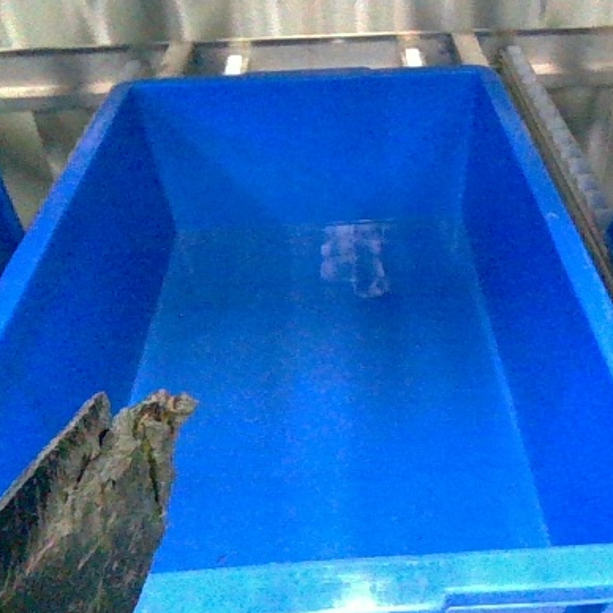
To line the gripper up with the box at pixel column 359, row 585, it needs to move 0.020 meters left.
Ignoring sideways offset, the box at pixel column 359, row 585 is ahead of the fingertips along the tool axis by 0.069 meters.
